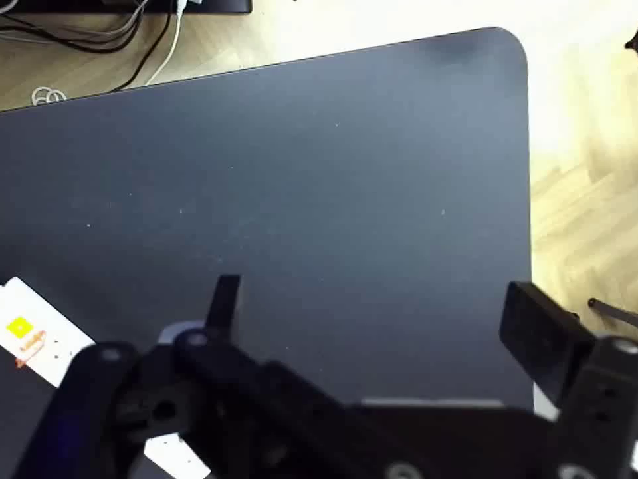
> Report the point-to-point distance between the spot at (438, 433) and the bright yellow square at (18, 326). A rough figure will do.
approximately 51cm
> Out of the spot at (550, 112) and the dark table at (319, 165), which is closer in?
the dark table at (319, 165)
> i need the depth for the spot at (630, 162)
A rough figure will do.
approximately 179cm
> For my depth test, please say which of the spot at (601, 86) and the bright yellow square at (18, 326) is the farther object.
the spot at (601, 86)
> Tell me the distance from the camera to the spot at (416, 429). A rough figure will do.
approximately 9cm
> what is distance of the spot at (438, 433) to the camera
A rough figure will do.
approximately 9cm
